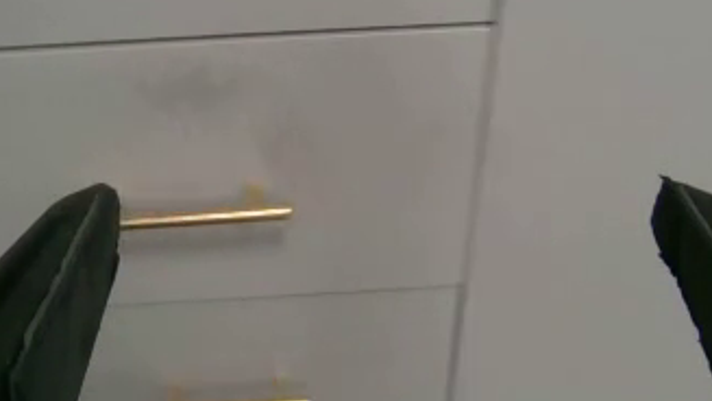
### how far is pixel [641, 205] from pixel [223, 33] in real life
31.5 cm

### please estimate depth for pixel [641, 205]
51.0 cm

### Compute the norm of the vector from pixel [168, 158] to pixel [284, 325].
18.0 cm

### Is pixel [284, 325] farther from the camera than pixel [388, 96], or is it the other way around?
pixel [284, 325]

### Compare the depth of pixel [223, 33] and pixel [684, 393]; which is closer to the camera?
pixel [223, 33]

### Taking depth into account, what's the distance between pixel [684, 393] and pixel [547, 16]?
45.1 cm

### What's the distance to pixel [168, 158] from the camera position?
44.5 cm

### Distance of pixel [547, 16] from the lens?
40.4 cm

